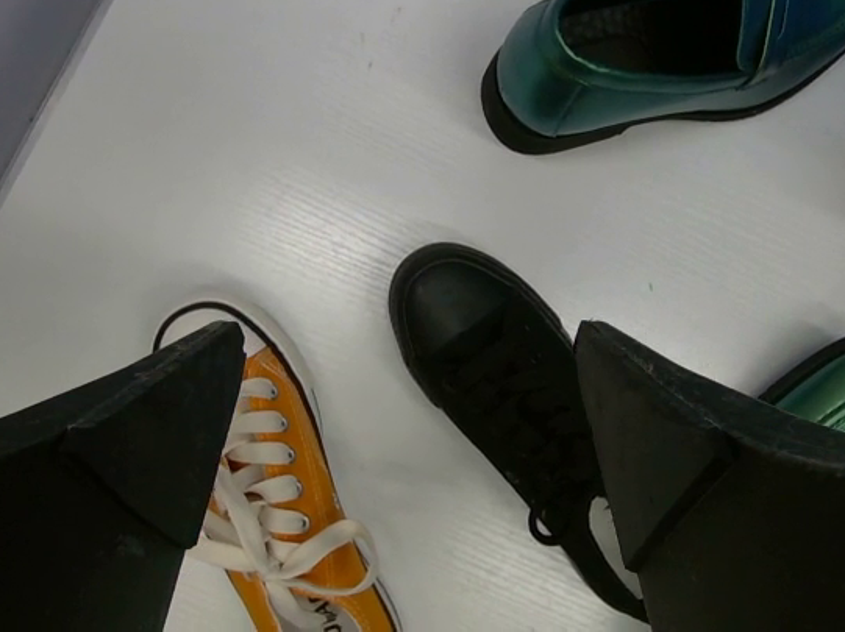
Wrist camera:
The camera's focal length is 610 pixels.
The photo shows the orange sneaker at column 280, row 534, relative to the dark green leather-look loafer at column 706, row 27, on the left.
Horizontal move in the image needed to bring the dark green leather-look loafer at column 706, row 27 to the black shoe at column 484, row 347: left.
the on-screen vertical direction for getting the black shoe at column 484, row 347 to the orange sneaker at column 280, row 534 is down
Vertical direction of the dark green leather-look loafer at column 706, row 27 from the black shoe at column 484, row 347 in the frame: up
